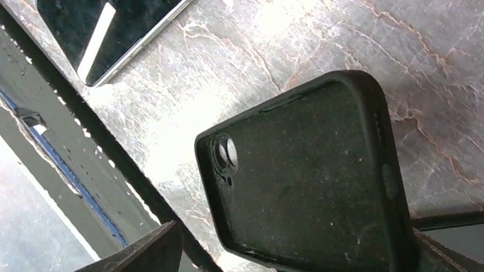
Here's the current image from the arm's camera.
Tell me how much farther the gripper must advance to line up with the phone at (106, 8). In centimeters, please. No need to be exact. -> 14 cm or so.
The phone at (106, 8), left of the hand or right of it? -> Should be left.
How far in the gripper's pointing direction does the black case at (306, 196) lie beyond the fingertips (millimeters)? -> 12 mm or so.
